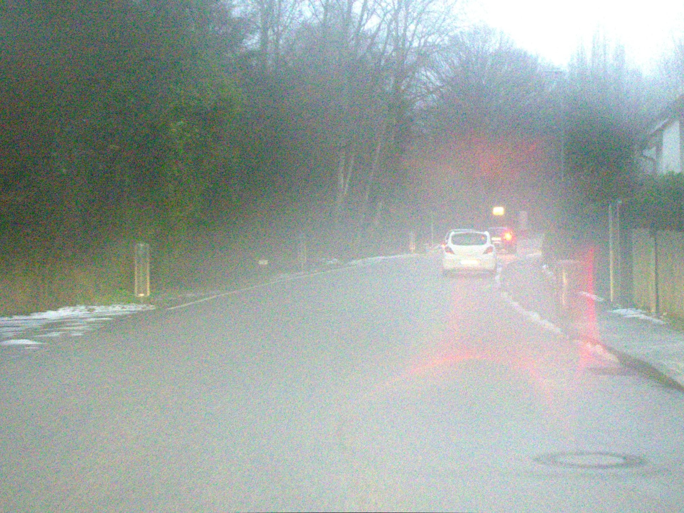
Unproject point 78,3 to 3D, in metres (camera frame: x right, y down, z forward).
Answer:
(-5.21, -4.97, 28.92)

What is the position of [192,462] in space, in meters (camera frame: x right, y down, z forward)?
(-0.96, 1.31, 9.36)

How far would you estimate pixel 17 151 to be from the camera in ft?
85.7

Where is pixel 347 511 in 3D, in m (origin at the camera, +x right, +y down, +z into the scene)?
(0.03, 1.37, 7.92)

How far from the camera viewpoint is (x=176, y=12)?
28328mm

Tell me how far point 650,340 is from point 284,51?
110 ft

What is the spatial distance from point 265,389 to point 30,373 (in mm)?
2930

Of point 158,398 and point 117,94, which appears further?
point 117,94

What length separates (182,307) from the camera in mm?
27734

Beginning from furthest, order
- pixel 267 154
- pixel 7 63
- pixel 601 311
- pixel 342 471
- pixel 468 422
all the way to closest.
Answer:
pixel 267 154, pixel 7 63, pixel 601 311, pixel 468 422, pixel 342 471

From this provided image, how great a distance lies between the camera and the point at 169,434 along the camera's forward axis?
1068 cm

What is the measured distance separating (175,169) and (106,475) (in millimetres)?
25667

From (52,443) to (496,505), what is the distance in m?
3.50

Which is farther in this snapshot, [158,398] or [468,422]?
[158,398]

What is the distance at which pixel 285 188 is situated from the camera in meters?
61.6

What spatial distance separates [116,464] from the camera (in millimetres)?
9434

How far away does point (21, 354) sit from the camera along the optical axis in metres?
17.6

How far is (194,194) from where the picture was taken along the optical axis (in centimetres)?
3647

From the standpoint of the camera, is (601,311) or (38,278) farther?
(38,278)

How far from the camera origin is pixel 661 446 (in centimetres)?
1056

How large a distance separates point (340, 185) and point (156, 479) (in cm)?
6722

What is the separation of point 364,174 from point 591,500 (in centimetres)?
6766

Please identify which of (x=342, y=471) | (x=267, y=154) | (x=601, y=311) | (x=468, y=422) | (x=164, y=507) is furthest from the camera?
(x=267, y=154)
